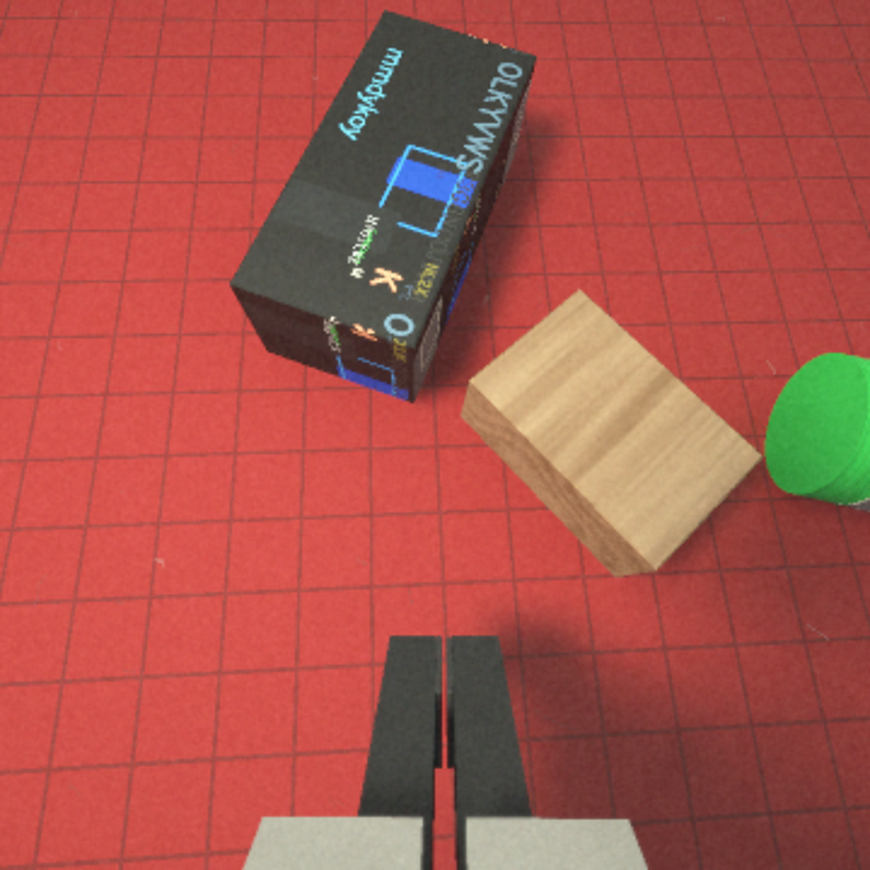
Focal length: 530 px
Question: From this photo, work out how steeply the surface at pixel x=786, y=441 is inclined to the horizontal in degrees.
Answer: 90 degrees

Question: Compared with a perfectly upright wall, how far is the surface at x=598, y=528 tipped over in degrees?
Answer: 1 degree

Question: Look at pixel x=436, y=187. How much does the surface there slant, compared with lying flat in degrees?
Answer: 0 degrees

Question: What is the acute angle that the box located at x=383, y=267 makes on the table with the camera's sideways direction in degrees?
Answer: 70 degrees

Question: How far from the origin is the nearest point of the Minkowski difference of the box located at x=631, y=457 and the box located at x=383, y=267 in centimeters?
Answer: 1.9 centimeters

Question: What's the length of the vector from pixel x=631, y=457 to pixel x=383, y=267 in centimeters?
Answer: 9.9 centimeters

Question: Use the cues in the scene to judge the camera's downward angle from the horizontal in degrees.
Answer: 72 degrees

